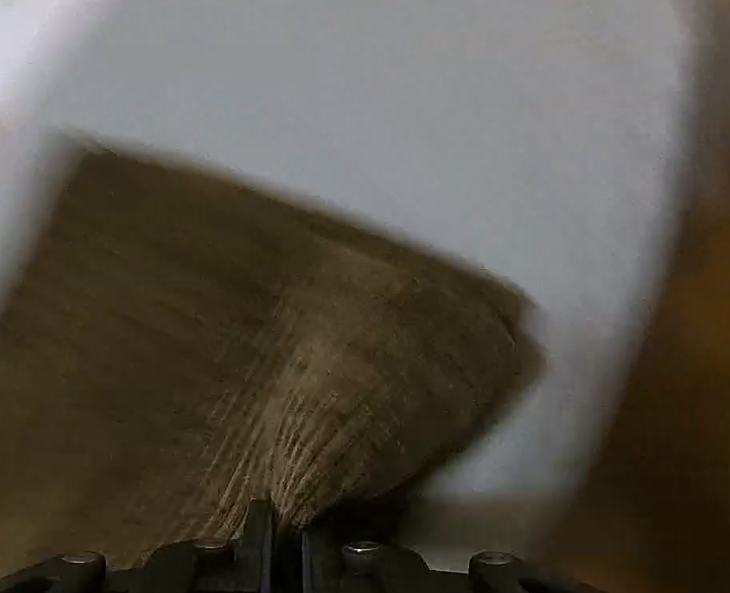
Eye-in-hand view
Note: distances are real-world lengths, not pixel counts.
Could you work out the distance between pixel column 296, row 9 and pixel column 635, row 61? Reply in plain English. A string stretched from pixel column 296, row 9 to pixel column 635, row 61 would measure 7 inches.
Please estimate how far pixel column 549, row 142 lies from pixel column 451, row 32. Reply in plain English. Between pixel column 549, row 142 and pixel column 451, row 32, the distance is 3 inches.
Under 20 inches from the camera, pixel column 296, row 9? Yes
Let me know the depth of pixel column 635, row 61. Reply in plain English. Pixel column 635, row 61 has a depth from the camera of 9 inches.
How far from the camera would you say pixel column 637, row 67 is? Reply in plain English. In this image, the depth of pixel column 637, row 67 is roughly 9 inches.
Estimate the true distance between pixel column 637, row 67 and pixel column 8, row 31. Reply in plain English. Straight-line distance, pixel column 637, row 67 to pixel column 8, row 31: 16 inches.
